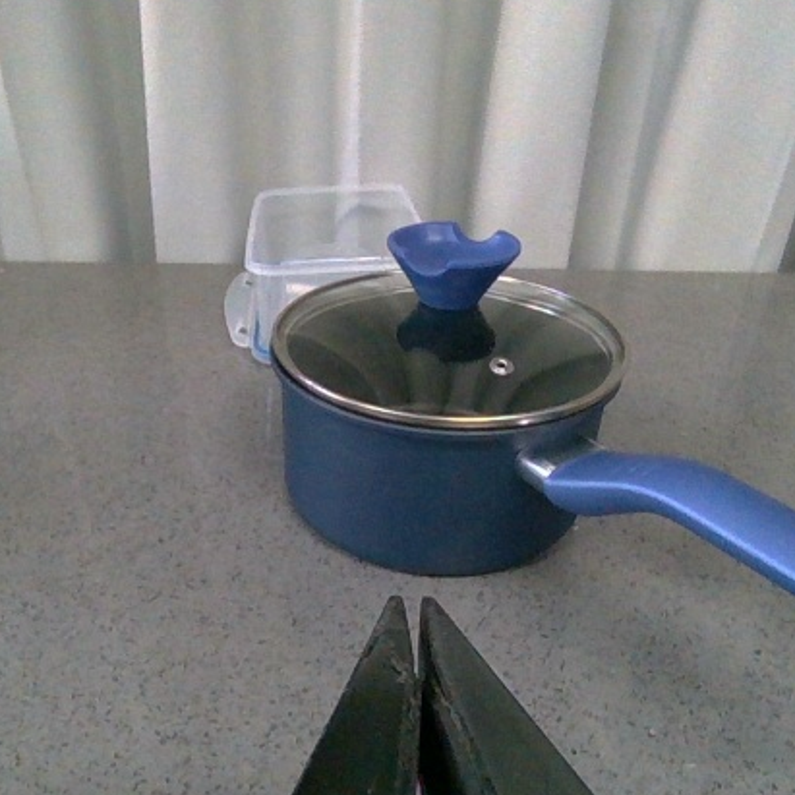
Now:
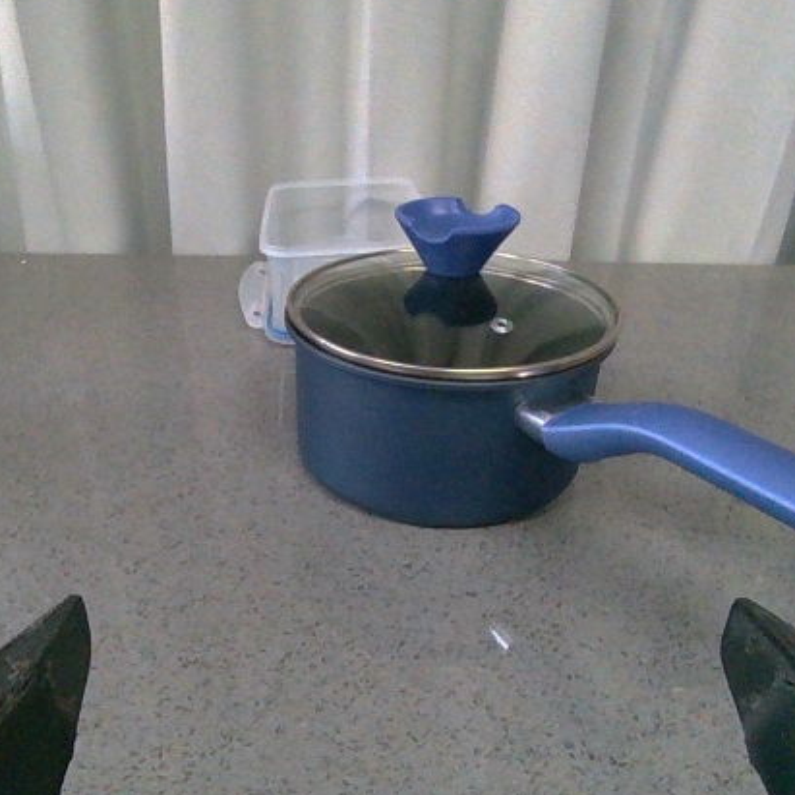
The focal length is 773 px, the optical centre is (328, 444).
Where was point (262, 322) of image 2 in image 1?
[248, 340]
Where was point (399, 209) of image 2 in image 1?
[391, 236]
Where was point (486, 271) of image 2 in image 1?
[483, 299]
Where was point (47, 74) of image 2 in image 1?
[22, 75]
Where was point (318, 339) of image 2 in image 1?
[304, 380]
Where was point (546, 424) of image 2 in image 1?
[549, 476]
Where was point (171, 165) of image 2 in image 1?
[153, 170]
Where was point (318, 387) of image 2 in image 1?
[305, 430]
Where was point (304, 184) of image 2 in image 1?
[292, 191]
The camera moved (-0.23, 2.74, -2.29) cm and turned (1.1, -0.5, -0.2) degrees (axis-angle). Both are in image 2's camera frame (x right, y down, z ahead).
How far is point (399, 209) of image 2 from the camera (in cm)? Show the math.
Match in image 1: (391, 236)
Lens distortion: small
With the camera's turn undone = (391, 236) rotated by (-1.1, 0.5, 0.2) degrees = (398, 252)
Parallax in y = 252 − 209 = 43 px
Pixels from centre = 252 − 444 = -192 px
Depth = (focal length × move down − pixels from centre × move ahead) ÷ parallax = (773 × 2.74 − (-192) × (-2.29)) ÷ 43 = (2118.02 − 439.68) ÷ 43 = 1678.34 ÷ 43 = 39.0 cm
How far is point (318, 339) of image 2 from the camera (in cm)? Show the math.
Match in image 1: (304, 380)
Lens distortion: small
With the camera's turn undone = (304, 380) rotated by (-1.1, 0.5, 0.2) degrees = (311, 395)
Parallax in y = 395 − 339 = 56 px
Pixels from centre = 395 − 444 = -49 px
Depth = (focal length × move down − pixels from centre × move ahead) ÷ parallax = (773 × 2.74 − (-49) × (-2.29)) ÷ 56 = (2118.02 − 112.21) ÷ 56 = 2005.81 ÷ 56 = 35.8 cm
